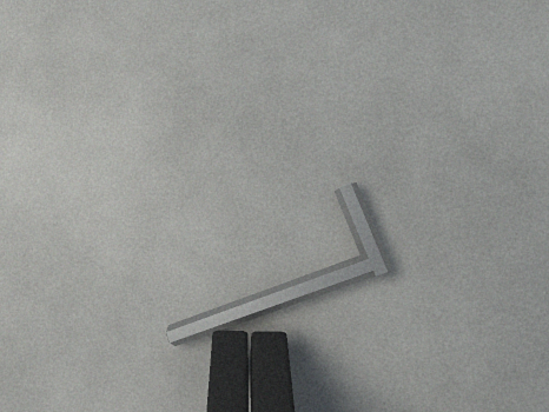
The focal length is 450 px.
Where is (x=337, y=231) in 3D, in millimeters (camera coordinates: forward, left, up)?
(129, -17, -7)

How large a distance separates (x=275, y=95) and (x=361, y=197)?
1.56 inches

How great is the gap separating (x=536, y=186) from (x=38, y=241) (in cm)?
14.8

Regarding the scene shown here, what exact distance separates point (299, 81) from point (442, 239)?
5.9 centimetres

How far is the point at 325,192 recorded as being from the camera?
0.427 ft

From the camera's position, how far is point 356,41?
0.133 meters

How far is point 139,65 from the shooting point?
144mm

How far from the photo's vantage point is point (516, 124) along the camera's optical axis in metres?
0.124

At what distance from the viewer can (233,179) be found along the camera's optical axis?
135 mm

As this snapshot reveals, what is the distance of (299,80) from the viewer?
0.134 m

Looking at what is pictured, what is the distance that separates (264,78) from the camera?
13.6 cm

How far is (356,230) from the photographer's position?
12.2 cm

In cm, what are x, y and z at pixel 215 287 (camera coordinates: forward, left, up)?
(13.3, 1.8, -2.4)

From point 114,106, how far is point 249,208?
0.186 ft
